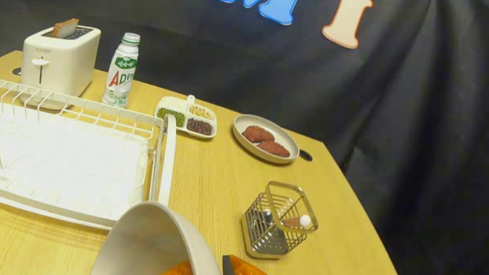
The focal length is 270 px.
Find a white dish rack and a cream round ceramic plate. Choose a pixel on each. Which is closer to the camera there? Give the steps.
White dish rack: pixel (71, 163), depth ≈ 37.3 cm
Cream round ceramic plate: pixel (245, 121), depth ≈ 70.7 cm
Depths: 37.3 < 70.7
Closer: white dish rack
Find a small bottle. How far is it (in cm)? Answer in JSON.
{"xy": [126, 56], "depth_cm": 46.5}
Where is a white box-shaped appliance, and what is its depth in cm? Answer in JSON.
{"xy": [57, 68], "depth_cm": 39.7}
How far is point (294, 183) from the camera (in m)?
0.566
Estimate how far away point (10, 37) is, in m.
0.616
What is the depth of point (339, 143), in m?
1.073
